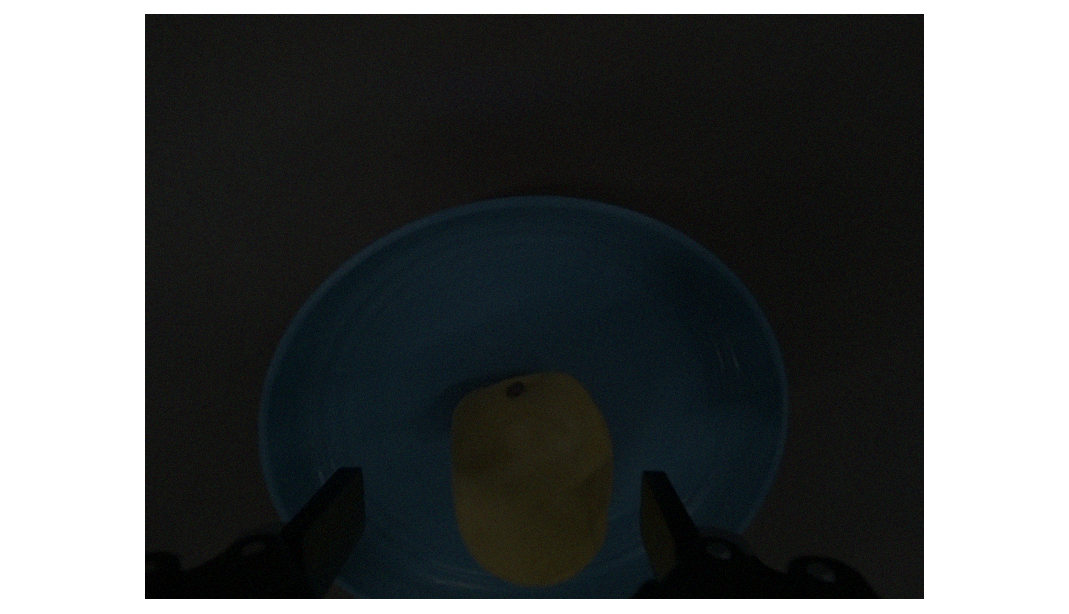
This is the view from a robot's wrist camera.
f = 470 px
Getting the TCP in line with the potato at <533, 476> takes 0.9 cm to the right and 0.7 cm up.
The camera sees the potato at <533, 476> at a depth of 15.2 cm.
